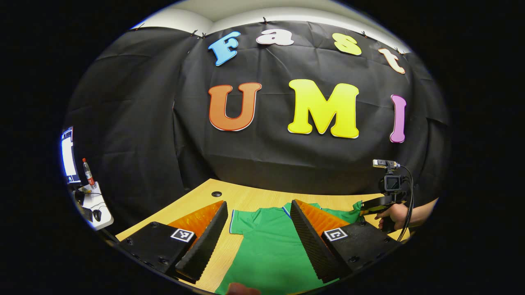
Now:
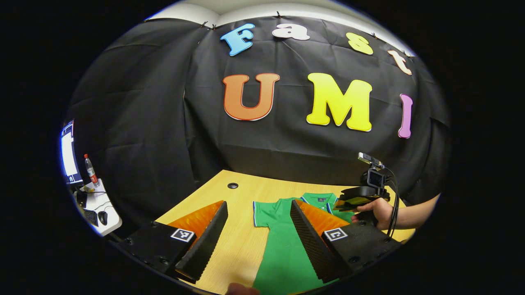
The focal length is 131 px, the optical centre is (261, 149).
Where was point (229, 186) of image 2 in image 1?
[213, 194]
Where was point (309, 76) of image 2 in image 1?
[290, 83]
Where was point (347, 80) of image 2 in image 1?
[331, 85]
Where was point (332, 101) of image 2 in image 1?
[314, 108]
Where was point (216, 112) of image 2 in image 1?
[202, 123]
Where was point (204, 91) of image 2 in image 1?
[191, 101]
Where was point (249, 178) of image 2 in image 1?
[233, 186]
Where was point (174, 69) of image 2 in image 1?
[164, 80]
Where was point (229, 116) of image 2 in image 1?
[213, 126]
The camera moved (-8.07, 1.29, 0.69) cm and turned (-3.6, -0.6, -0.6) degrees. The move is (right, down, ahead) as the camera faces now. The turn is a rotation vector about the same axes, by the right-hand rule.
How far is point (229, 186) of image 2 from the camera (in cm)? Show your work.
Same point in image 1: (213, 194)
Lens distortion: too large to triangulate
Depth ≈ 58.3 cm
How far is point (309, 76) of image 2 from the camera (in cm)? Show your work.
Same point in image 1: (290, 83)
Lens distortion: too large to triangulate
Depth ≈ 50.7 cm
